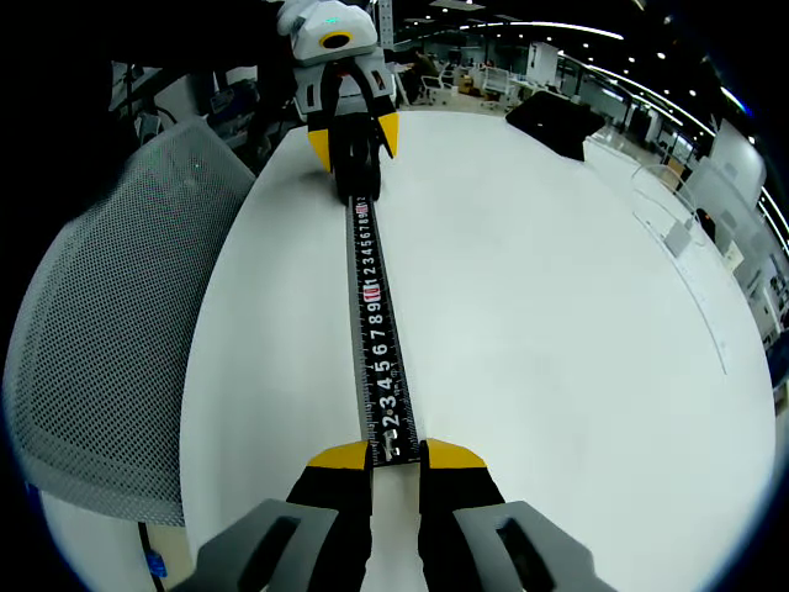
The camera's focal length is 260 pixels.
Prompt: Across, is the tape measure at (382, 381) bigger than 5 centimetres?
Response: no

Prompt: How much distance separates the camera from the tape measure at (382, 381) (centimeters)? Roughly is fine.
Response: Its depth is about 14 centimetres.

